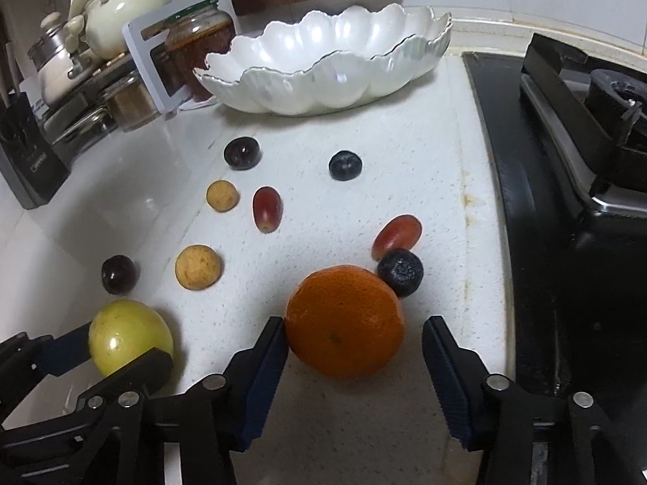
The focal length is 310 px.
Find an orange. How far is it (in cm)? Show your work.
Position in the image: (344, 321)
Opposite edges: (298, 287), (392, 358)
Apparent size = sqrt((392 - 298)^2 + (358 - 287)^2) = 118 px
True size: about 4.2 cm
Distance from the camera = focal length * true size / apparent size = 310 * 4.2 / 118 = 11.0 cm
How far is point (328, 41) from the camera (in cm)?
37.3
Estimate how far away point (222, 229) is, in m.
0.193
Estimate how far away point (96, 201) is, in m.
0.271
